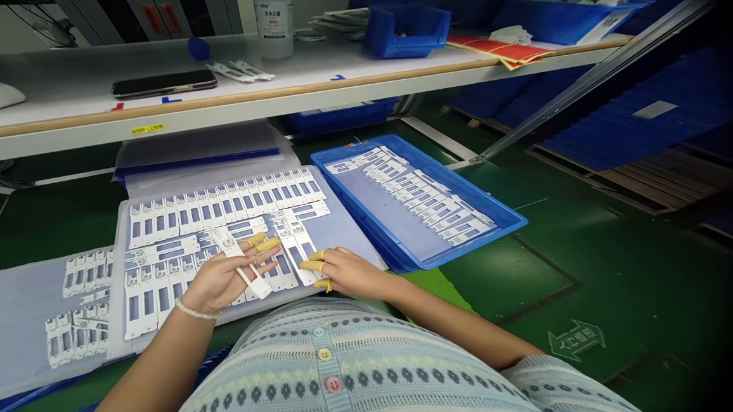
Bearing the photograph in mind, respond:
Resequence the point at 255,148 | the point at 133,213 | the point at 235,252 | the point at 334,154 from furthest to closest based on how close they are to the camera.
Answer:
the point at 334,154 → the point at 255,148 → the point at 133,213 → the point at 235,252

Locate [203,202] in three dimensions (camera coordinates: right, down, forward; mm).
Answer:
(-378, -11, 377)

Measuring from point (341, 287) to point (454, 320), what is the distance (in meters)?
0.145

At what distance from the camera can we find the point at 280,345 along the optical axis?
0.179 meters

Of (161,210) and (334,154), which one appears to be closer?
(161,210)

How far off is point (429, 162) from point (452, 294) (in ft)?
3.584

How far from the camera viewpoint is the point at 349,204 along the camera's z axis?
24.99 inches

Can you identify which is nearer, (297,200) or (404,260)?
(297,200)

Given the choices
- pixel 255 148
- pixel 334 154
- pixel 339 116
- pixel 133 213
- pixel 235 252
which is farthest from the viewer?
pixel 339 116

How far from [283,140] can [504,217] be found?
2.426 feet

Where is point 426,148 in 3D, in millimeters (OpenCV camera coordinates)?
(299, -414, 1263)

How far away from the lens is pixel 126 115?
19.2 cm

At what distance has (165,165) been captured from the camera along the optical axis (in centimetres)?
44.1

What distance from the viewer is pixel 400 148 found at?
2.805 ft

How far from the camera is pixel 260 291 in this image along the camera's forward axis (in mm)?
246

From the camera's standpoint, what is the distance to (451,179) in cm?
79.4

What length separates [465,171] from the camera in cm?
113.3

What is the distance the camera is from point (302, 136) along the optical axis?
1.049 meters

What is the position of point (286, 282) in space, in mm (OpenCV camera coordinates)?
(-147, 195, 352)

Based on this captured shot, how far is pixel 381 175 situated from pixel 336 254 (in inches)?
20.41

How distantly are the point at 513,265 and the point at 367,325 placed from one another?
1964mm

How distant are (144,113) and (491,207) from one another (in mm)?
886
